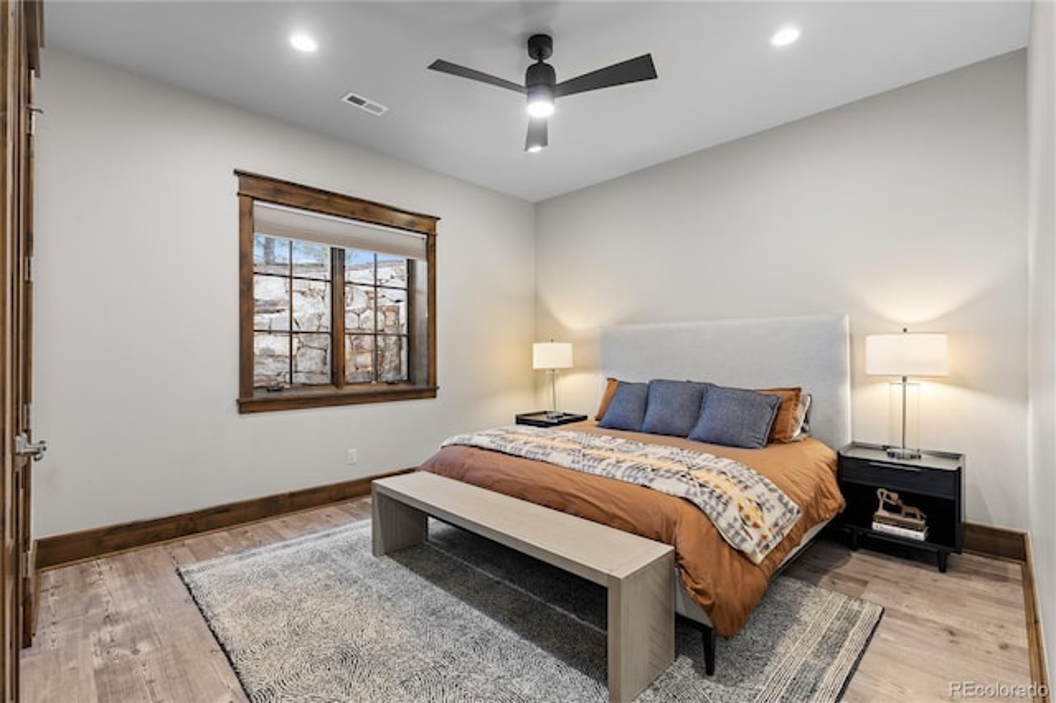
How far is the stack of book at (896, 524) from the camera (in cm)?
287.7
